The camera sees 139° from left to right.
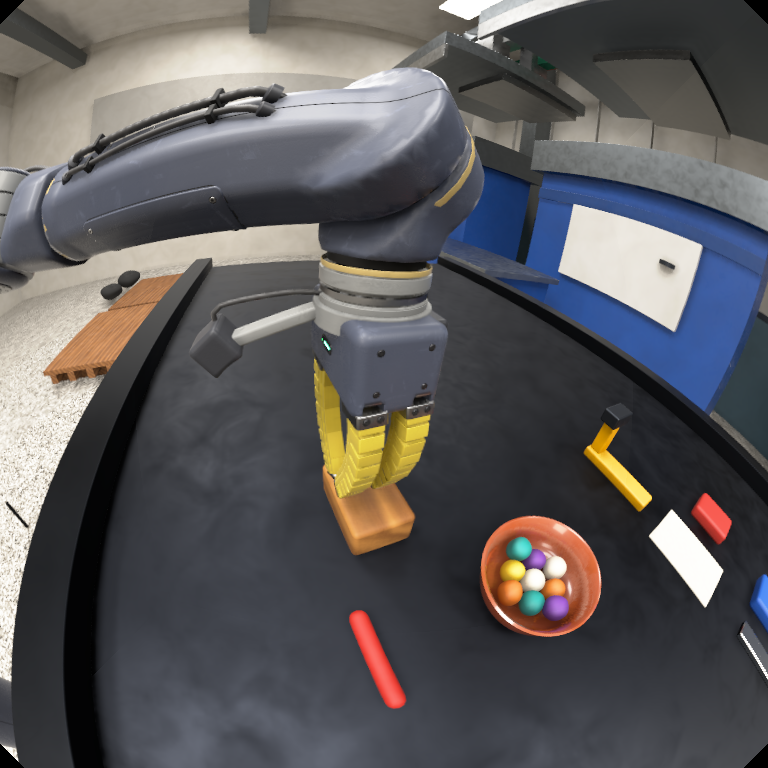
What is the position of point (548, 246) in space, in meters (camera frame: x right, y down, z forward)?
(1.441, -1.205, 2.341)

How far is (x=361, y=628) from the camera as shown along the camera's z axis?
0.625 ft

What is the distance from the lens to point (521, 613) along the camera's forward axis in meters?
0.207

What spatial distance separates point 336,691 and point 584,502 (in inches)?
13.62

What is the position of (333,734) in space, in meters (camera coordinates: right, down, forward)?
(-0.036, 0.247, 0.122)

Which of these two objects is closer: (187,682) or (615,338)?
(187,682)

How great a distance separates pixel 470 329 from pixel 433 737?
0.768 metres

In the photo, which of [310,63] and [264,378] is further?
[310,63]

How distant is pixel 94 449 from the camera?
25.3 centimetres

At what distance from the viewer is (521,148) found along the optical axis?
4.251m

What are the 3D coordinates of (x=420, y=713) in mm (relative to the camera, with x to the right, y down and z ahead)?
(27, 242, 141)

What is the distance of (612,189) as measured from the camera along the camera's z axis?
1.601 metres

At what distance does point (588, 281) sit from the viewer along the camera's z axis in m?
1.993

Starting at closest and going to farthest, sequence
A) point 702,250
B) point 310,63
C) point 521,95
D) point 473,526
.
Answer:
point 473,526
point 702,250
point 521,95
point 310,63

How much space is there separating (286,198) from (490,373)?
523 mm

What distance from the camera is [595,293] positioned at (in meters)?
1.998

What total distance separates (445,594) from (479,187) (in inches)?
11.91

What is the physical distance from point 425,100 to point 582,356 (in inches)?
31.98

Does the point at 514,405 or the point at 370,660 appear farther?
the point at 514,405

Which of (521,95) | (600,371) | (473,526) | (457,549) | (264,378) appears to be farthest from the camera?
(521,95)

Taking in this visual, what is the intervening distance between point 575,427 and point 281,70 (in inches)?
260.10

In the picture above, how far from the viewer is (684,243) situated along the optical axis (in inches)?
46.76

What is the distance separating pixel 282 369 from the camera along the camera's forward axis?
513mm
